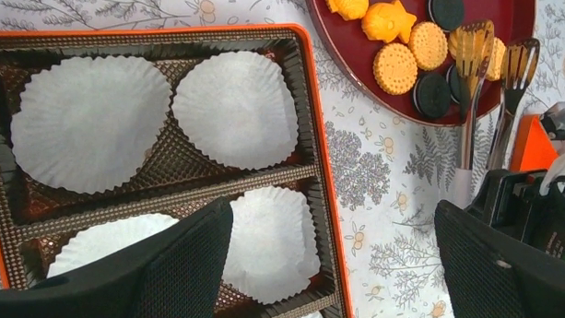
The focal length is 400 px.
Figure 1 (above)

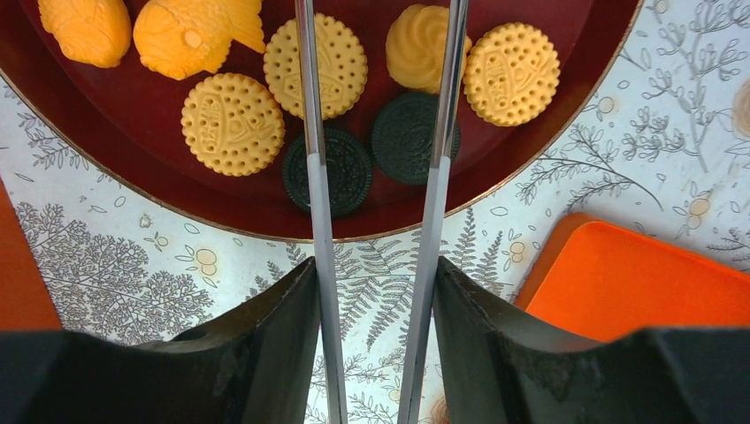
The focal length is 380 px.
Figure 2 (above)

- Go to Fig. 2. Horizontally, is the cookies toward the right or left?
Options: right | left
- left
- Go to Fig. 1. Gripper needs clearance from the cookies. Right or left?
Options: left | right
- left
